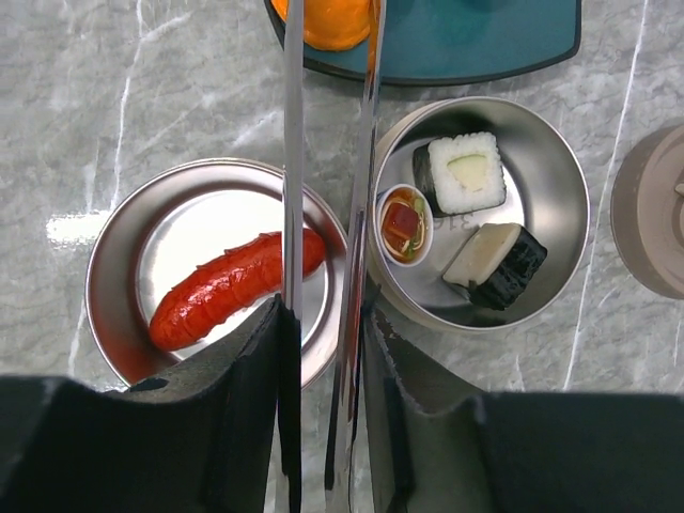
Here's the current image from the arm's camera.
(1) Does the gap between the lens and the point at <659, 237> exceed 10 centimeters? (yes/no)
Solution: Yes.
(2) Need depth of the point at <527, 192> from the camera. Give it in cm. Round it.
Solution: 23 centimeters.
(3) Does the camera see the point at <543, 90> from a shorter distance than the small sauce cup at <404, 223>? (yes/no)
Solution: No.
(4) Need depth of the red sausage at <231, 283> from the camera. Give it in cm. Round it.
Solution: 19 centimeters.
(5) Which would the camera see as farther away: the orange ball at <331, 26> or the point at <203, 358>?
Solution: The orange ball at <331, 26>.
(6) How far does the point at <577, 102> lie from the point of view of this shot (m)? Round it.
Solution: 0.26 meters.
